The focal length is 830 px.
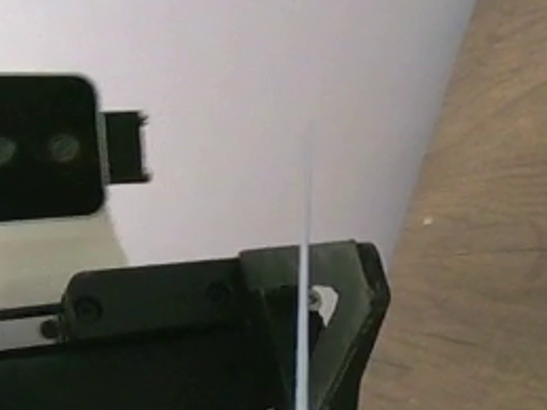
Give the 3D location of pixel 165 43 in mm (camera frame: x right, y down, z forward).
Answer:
(-92, -137, 731)

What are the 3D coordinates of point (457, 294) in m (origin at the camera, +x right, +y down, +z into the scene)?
(0.128, 0.063, 0.568)

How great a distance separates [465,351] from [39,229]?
36.5cm

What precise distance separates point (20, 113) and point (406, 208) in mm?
585

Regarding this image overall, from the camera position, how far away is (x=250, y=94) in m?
0.75

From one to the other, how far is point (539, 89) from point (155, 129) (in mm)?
326

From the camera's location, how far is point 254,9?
0.75m

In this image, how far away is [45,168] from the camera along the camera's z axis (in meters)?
0.23

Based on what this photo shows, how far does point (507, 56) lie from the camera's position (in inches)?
24.73

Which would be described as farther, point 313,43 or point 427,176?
point 313,43

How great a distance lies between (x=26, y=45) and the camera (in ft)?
2.31

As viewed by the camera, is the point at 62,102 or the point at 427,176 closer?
the point at 62,102

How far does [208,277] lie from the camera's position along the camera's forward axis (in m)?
0.22

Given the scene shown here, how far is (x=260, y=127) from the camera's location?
748mm

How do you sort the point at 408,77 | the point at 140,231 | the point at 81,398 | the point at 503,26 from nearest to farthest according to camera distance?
1. the point at 81,398
2. the point at 503,26
3. the point at 140,231
4. the point at 408,77

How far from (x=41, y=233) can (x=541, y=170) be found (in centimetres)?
37.3

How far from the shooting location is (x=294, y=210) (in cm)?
75.1

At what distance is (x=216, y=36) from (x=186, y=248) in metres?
0.19

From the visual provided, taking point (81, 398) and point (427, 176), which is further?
point (427, 176)

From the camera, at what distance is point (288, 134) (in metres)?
0.75

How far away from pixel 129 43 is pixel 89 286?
1.779 ft

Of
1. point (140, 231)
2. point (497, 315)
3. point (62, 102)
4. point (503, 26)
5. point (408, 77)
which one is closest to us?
point (62, 102)

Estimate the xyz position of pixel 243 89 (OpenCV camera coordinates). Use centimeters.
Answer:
(-2.6, -10.0, 74.5)
